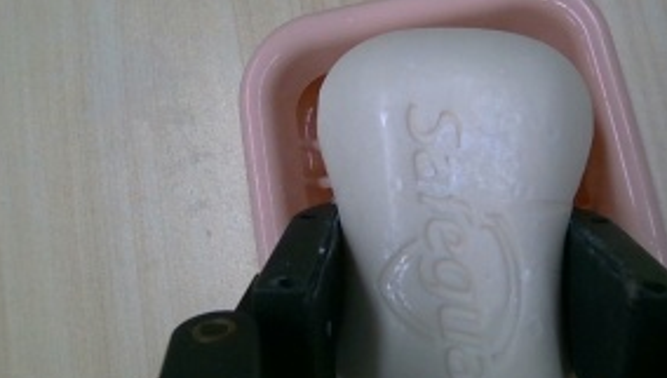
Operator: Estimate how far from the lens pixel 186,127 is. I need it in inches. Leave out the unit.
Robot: 6.3
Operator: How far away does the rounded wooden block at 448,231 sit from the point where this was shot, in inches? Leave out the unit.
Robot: Not in this picture
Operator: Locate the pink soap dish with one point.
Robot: 275,76
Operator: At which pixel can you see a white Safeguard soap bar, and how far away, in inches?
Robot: 463,228, 2.7 inches
